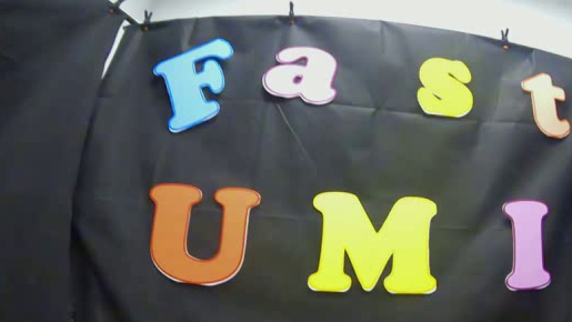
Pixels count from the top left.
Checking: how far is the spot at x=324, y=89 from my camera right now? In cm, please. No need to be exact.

104 centimetres.

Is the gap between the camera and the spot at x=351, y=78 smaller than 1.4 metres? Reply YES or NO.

YES.

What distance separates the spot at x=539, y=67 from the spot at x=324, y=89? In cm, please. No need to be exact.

80 centimetres.

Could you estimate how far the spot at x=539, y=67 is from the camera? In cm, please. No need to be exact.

101 centimetres.

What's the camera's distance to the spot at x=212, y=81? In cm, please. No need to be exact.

106 centimetres.

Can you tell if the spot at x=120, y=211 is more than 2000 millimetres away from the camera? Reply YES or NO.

NO.

